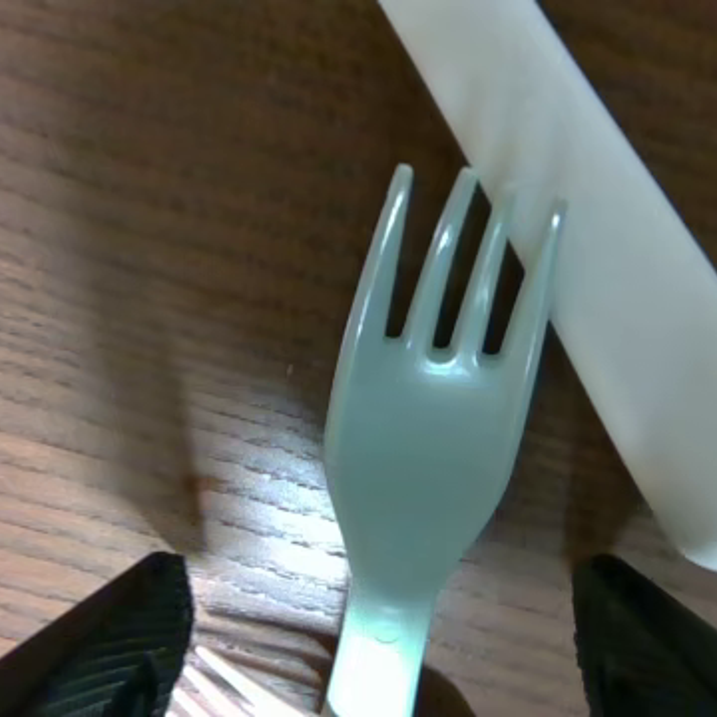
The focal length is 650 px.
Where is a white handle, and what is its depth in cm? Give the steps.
Location: (696, 405)
Opposite edges: (555, 298), (684, 226)
Size in the image = √((684 - 555)² + (298 - 226)²) = 148 px
Actual size ≈ 1.7 cm
Depth = focal length · actual size / size in the image = 650 · 1.7 / 148 = 7.5 cm
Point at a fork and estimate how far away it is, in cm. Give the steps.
Location: (431, 405)
Opposite edges: (327, 425), (510, 467)
Size in the image = √((510 - 327)² + (467 - 425)²) = 188 px
Actual size ≈ 2.5 cm
Depth = focal length · actual size / size in the image = 650 · 2.5 / 188 = 8.6 cm
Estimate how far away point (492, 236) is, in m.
0.078
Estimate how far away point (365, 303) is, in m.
0.081
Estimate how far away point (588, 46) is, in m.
0.072
